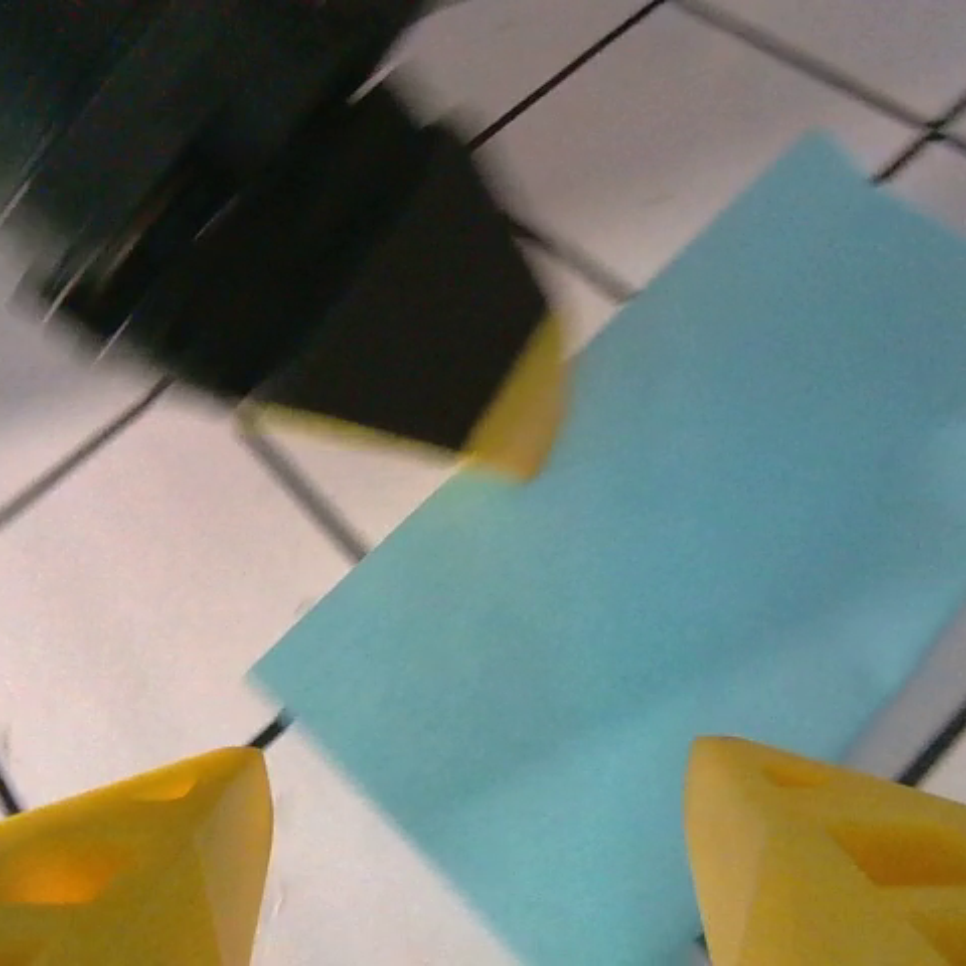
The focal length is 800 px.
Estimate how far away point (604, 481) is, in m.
0.196
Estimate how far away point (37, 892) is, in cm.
7.2
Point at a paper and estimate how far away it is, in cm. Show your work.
Position in the image: (832, 413)
Opposite edges: (574, 391), (878, 705)
Apparent span = √((878 - 574)² + (705 - 391)²) = 437 px
Physical span ≈ 10.0 cm
Distance from the camera = focal length · physical span / apparent span = 800 · 10.0 / 437 = 18.3 cm
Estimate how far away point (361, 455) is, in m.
0.210
